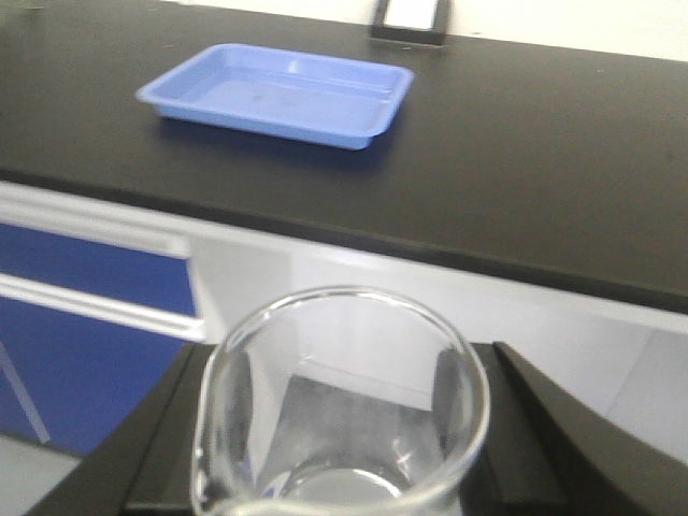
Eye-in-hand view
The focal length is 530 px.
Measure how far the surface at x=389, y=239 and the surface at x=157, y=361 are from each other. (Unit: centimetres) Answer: 46.5 cm
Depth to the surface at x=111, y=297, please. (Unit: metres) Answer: 0.738 m
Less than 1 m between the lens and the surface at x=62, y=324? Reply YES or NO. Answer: YES
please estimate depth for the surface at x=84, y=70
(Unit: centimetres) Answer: 83.5 cm
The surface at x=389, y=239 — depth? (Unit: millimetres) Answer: 514 mm
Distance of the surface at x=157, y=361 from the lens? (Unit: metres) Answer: 0.797 m
